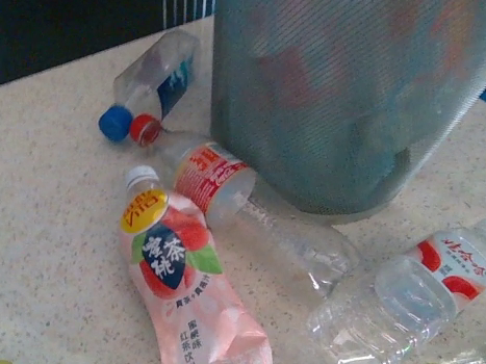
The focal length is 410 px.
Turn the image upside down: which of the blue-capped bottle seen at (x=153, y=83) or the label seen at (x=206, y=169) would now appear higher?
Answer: the label
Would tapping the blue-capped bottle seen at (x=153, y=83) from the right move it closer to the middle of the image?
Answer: no
